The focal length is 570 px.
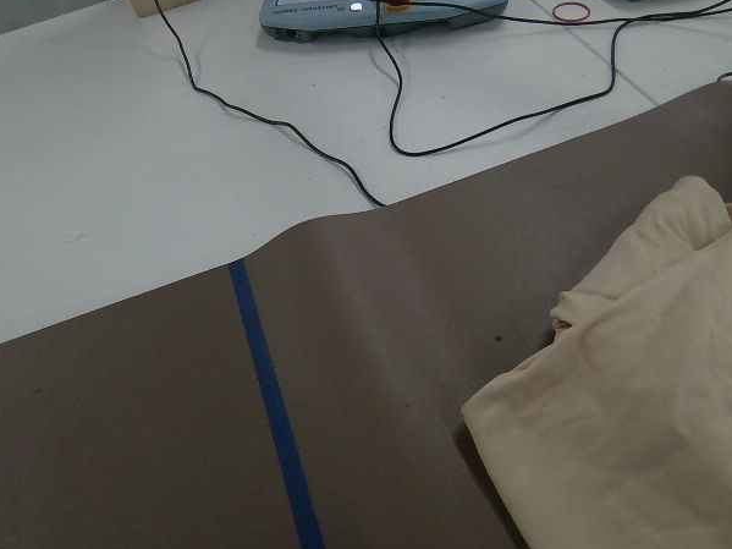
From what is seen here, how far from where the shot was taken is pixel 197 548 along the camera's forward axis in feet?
0.827

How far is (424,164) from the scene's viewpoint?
0.540 meters

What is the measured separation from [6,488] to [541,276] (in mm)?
300

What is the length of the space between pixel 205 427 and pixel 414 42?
535 mm

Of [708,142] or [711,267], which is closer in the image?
[711,267]

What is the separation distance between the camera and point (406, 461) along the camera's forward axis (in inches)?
10.33

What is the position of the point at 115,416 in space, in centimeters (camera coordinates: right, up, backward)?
(-13.3, -7.5, -30.0)

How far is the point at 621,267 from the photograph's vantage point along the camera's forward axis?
0.293 metres

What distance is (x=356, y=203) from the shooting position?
0.521 m

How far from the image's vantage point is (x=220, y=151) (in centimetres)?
59.6

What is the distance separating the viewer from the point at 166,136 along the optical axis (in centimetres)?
62.4

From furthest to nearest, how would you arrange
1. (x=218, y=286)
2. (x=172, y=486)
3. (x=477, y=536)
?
(x=218, y=286), (x=172, y=486), (x=477, y=536)

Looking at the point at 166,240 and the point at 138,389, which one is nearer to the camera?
the point at 138,389

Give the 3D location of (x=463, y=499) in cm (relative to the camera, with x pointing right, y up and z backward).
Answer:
(4.3, -9.9, -24.9)

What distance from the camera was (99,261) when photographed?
0.520 meters

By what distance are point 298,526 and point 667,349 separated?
184 millimetres

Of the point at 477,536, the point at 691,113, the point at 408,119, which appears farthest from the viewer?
the point at 408,119

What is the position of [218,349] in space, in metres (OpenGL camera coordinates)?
(-0.082, -0.042, -0.317)

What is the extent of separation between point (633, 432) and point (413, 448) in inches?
3.85

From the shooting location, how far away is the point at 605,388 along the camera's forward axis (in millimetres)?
258

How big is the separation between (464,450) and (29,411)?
0.234 m

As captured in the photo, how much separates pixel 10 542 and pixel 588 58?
637 millimetres
